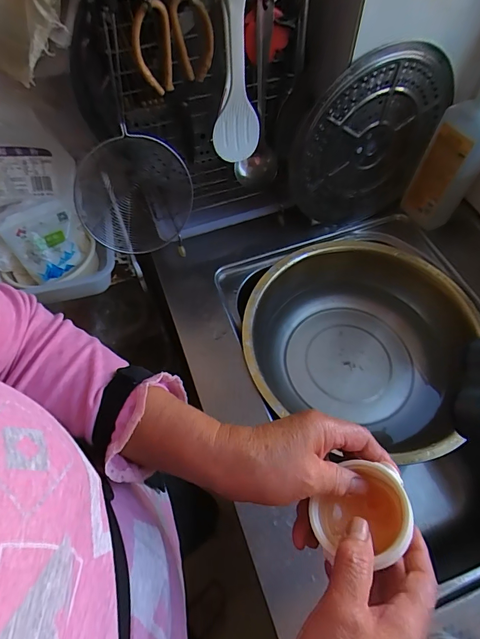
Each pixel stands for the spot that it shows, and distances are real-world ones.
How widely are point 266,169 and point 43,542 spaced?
554 mm

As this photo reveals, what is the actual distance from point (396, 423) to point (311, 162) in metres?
0.461

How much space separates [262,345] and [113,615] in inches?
18.34

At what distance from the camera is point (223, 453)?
25.9 centimetres

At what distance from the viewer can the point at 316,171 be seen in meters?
0.608

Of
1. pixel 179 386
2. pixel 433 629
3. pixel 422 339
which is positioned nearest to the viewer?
pixel 179 386

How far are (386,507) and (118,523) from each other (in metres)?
0.195

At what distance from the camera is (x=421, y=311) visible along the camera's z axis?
69.9 centimetres

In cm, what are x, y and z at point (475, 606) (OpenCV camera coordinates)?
(26.7, 32.7, 42.7)

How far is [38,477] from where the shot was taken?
0.181 meters

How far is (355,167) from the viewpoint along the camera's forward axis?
2.078 ft

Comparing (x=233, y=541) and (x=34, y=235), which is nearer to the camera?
(x=34, y=235)

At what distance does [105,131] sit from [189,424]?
0.488 meters

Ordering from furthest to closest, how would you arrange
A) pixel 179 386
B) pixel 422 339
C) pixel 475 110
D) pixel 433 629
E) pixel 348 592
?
pixel 422 339, pixel 475 110, pixel 433 629, pixel 179 386, pixel 348 592

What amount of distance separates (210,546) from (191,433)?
108.5 cm

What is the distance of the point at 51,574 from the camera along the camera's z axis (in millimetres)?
173

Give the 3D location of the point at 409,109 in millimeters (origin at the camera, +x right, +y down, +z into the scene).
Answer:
(270, -336, 601)

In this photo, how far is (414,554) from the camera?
262 millimetres

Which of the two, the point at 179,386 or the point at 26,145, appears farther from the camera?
the point at 26,145

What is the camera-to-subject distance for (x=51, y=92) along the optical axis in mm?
534

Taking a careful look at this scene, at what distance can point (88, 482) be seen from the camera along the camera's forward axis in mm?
216

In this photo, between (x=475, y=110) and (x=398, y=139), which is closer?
(x=475, y=110)

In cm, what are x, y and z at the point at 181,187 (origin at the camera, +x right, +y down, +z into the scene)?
(-10.6, -24.0, 68.4)
